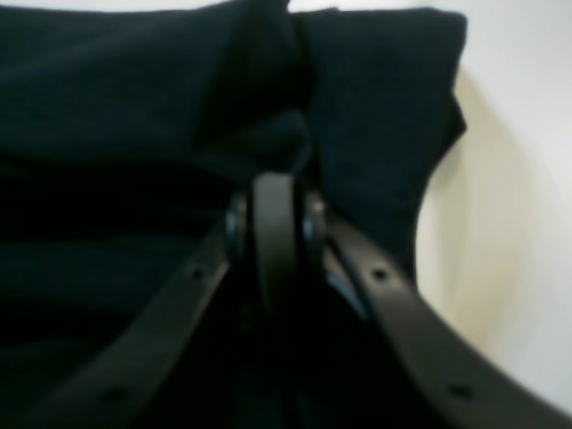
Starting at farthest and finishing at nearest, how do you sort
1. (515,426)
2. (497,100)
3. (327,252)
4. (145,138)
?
(497,100), (145,138), (327,252), (515,426)

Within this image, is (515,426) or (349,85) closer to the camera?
(515,426)

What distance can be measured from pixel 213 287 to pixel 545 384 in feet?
0.41

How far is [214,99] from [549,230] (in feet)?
0.43

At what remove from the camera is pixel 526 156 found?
0.567 feet

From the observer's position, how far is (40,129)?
5.65 inches

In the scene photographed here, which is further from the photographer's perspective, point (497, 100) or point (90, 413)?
point (497, 100)

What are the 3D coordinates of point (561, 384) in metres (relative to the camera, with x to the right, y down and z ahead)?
(0.092, 0.057, 0.141)

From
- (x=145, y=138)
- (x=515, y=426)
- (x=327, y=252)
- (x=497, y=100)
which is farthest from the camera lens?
(x=497, y=100)

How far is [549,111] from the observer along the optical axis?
0.18 meters

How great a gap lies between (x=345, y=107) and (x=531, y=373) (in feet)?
0.36

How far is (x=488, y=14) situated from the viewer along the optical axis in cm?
20.0

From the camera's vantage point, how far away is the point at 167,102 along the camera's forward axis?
0.476ft

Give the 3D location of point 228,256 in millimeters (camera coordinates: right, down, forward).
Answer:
(-12, 9, 93)

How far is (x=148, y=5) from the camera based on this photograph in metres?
0.19

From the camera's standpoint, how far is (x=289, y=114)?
0.491 feet

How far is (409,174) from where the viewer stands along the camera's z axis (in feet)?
0.46

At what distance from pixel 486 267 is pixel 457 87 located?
0.08m

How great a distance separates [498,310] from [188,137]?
0.394 feet

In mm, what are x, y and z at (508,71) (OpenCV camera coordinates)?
(95, -61, 188)

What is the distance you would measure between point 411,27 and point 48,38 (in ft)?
0.43

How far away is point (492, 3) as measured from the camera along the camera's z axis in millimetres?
202

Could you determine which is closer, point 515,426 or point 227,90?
point 515,426
